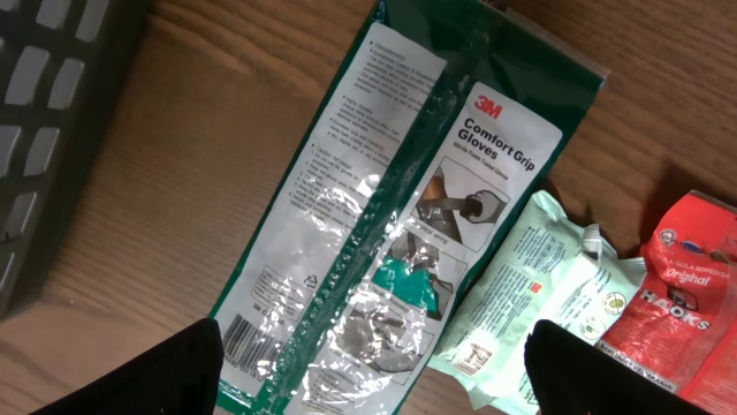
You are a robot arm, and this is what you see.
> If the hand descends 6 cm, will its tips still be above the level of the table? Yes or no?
yes
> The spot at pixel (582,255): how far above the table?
2.5 cm
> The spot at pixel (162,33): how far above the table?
0.0 cm
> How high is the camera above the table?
23.5 cm
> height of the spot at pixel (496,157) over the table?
1.6 cm
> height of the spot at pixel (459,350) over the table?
2.0 cm
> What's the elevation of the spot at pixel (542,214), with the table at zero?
1.7 cm
